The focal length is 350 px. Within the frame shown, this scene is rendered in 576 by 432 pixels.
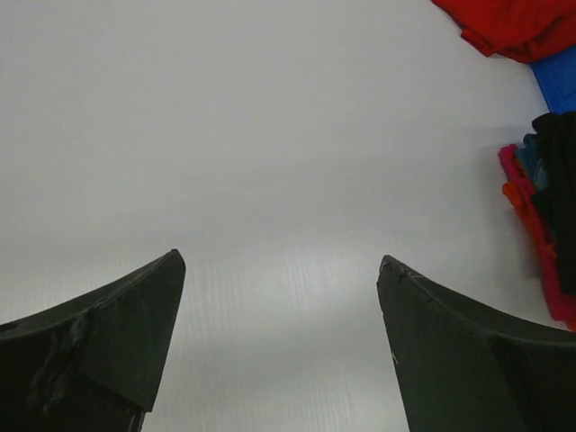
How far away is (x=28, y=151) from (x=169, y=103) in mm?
128

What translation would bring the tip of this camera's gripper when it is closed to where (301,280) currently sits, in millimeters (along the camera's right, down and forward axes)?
(16, 37, 180)

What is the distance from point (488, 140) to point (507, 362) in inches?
18.74

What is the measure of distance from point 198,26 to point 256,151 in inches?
6.29

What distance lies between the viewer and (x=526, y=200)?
0.418m

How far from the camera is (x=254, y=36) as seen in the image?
0.401 meters

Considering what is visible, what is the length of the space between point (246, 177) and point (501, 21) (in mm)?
459

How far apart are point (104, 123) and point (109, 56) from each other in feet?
0.249

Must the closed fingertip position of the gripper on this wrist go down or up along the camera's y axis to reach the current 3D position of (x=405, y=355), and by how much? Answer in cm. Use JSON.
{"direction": "down", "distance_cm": 2.5}

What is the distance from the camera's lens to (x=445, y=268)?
1.247ft

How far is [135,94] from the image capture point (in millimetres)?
338

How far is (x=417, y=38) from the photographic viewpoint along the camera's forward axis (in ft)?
1.584

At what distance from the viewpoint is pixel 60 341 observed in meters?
0.076

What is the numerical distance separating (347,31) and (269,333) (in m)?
0.379

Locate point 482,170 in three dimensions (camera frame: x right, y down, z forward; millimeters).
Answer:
(243, -63, 441)

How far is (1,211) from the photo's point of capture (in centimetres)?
27.6

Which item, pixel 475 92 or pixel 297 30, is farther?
pixel 475 92

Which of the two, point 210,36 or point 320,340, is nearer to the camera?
point 320,340

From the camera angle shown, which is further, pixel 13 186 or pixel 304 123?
pixel 304 123

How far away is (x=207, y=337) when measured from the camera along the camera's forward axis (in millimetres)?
291

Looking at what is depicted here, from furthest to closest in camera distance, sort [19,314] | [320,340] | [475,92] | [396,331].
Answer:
[475,92]
[320,340]
[19,314]
[396,331]

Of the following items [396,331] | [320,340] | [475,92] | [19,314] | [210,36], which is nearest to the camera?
[396,331]

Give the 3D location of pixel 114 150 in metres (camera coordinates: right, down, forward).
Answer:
(-0.158, -0.063, 0.316)

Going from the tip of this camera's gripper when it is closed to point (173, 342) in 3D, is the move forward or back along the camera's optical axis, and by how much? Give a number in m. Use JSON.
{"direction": "forward", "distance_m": 0.134}

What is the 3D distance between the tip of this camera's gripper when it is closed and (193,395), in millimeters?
188

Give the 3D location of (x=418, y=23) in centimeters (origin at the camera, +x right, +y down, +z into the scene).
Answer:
(18.0, -27.8, 49.3)

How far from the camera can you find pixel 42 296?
26.7 centimetres
